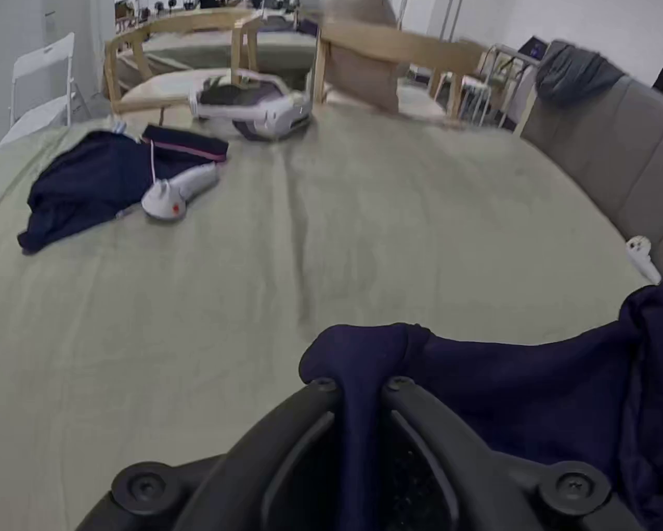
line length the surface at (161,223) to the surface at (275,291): 203 mm
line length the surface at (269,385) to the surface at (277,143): 460 mm
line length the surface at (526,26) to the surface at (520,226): 2932 mm
